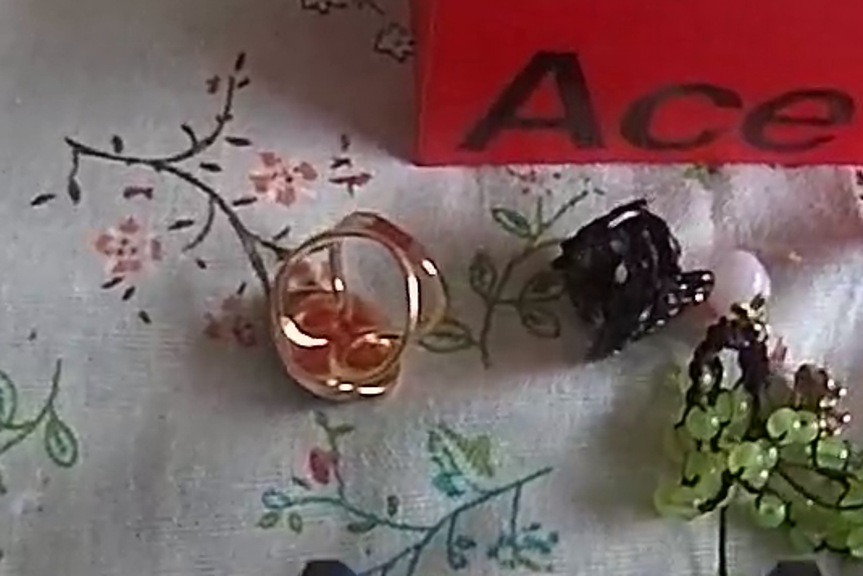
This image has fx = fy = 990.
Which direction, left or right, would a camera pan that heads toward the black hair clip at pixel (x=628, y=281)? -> Right
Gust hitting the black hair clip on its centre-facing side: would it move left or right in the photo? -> Right
